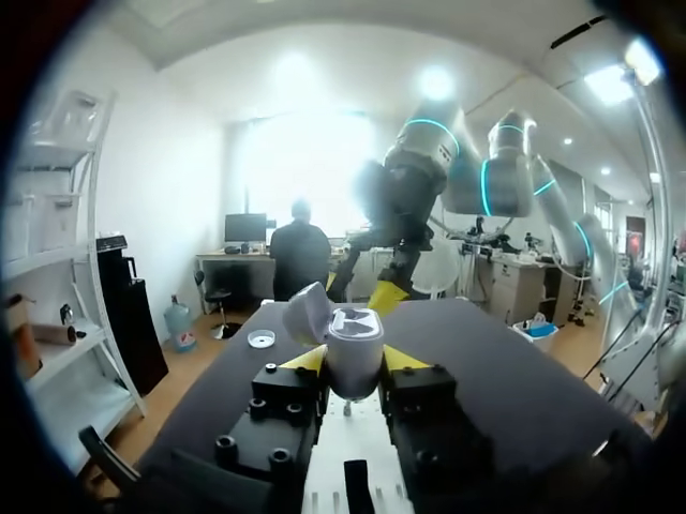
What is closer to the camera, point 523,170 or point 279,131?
point 523,170

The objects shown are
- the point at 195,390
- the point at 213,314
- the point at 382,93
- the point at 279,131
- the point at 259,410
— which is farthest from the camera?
the point at 279,131

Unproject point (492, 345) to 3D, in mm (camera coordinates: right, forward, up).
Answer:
(301, 397, -180)

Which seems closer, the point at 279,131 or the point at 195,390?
the point at 195,390

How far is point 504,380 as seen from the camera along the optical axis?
276 mm

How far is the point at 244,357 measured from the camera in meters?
0.376

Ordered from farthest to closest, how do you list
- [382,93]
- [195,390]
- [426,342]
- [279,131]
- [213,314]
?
[279,131]
[213,314]
[382,93]
[426,342]
[195,390]

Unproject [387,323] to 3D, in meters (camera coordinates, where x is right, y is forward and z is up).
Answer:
(0.086, 0.549, -0.156)

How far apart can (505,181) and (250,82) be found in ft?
8.270

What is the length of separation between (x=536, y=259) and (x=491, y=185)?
71.77 inches

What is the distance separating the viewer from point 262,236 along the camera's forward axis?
8.200 ft

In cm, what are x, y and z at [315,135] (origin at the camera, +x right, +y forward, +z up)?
(-50.0, 263.8, 168.7)

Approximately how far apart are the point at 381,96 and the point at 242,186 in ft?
6.968

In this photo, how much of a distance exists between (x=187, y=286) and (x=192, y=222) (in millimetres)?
701

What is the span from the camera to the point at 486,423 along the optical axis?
0.199 meters

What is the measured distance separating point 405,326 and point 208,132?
2944 mm

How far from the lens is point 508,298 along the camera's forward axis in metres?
1.524

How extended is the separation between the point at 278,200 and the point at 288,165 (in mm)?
498

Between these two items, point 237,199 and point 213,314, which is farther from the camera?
point 237,199

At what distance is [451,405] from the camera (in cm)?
6.4

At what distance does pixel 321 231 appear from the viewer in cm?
177.9

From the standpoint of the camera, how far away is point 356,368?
8.5 centimetres

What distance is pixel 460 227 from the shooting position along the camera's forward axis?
2878mm
